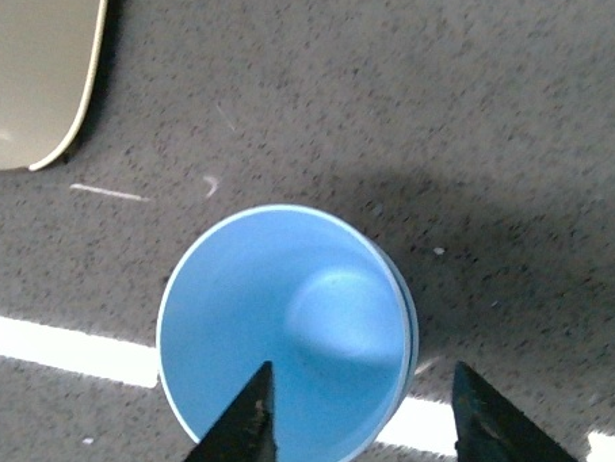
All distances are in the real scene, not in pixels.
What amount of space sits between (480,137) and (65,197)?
0.230 metres

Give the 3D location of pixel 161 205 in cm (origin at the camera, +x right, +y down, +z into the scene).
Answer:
(-7.8, -1.4, 29.1)

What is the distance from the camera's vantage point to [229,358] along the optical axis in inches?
7.60

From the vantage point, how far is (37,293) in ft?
1.022

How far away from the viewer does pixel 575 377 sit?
8.41 inches

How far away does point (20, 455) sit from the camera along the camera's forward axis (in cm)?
30.2

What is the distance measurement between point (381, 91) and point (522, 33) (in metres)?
0.065

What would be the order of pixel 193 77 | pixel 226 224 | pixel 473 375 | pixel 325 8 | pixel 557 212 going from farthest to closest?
pixel 193 77 > pixel 325 8 > pixel 557 212 > pixel 226 224 > pixel 473 375

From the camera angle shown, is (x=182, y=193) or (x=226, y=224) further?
(x=182, y=193)

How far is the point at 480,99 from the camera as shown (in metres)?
0.240

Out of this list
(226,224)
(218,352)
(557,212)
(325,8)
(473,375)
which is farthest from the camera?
(325,8)

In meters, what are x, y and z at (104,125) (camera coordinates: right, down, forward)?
(-0.116, -0.060, 0.311)

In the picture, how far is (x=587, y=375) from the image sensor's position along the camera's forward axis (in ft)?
0.696

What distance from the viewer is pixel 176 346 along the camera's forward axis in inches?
6.78

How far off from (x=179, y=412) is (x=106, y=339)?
0.148m

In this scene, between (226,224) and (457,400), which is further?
(226,224)

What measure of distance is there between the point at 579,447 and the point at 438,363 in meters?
0.063

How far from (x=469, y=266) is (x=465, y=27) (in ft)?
0.354

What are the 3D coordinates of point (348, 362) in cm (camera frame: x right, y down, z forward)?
(1.8, 5.7, 23.1)

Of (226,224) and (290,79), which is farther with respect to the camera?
(290,79)

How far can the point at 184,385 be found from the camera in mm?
167

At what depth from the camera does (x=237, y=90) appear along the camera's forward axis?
0.284m

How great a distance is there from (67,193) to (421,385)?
0.225 metres
